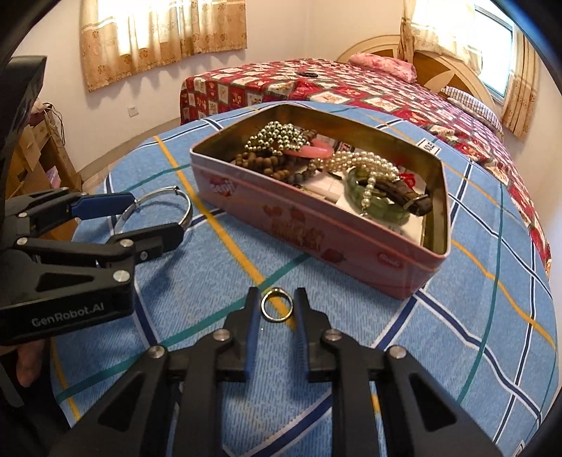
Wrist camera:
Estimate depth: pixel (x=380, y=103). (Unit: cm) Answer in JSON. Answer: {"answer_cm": 41.5}
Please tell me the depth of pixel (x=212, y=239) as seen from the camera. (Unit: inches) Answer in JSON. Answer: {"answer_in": 6.0}
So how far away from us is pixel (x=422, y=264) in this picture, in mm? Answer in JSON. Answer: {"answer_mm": 96}
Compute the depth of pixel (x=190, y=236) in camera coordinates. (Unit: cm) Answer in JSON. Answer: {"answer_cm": 15.3}
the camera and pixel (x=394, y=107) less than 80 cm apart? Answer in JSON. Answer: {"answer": true}
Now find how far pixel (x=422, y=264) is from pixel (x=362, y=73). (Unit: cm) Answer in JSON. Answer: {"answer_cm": 149.0}
